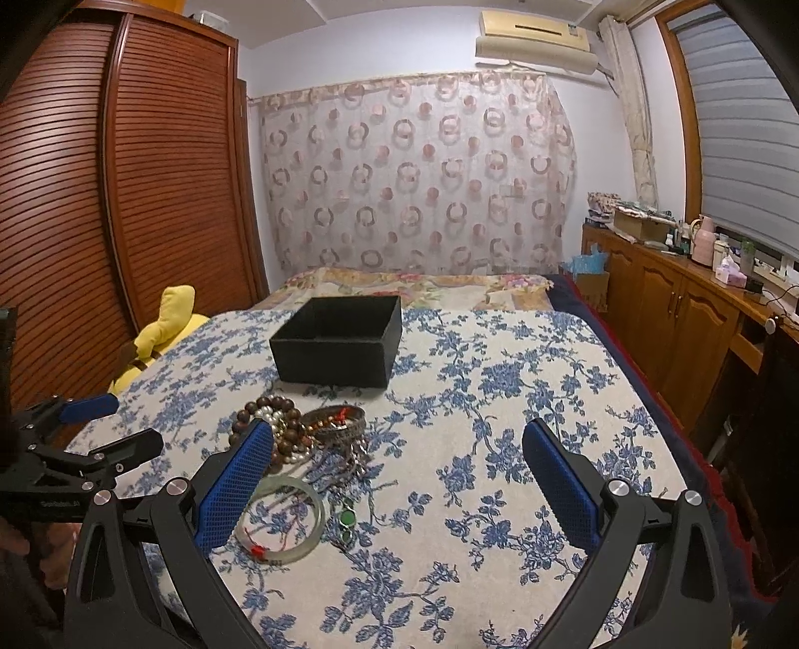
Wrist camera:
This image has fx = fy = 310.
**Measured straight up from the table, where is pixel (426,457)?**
approximately 0.0 inches

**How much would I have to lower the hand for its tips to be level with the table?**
approximately 4.2 inches

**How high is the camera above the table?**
approximately 7.9 inches

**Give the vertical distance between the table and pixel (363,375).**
approximately 0.7 inches

